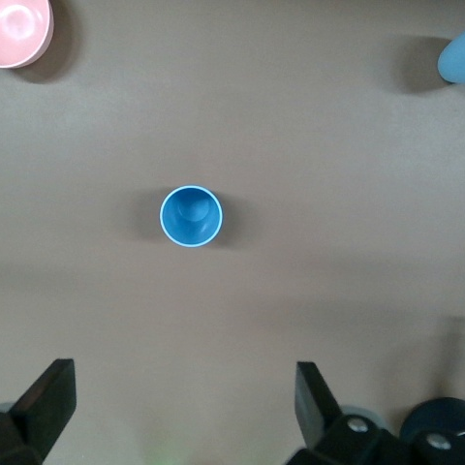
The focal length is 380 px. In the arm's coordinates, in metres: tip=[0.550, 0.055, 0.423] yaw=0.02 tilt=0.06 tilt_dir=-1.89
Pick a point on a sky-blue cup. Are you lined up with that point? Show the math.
Sky-blue cup: at (190, 212)
Where the gripper would land: (207, 235)
Gap right in the image ≈ -0.029 m
Gap up in the image ≈ 0.021 m
Image right, in the arm's axes = (cos(yaw), sin(yaw)) = (cos(0.02), sin(0.02)) = (1.000, 0.020)
Image up, in the arm's axes = (-sin(yaw), cos(yaw)) = (-0.020, 1.000)
Move = gap right · image right + gap up · image up = -0.029 · (1.000, 0.020) + 0.021 · (-0.020, 1.000) = (-0.029, 0.020) m
New position = tip + move = (0.550, 0.055) + (-0.029, 0.020) = (0.521, 0.075) m
Length of the move = √((-0.029)² + 0.020²) = 0.035 m
Lined up (within 0.02 m)? 0.035 ≥ 0.02, so no
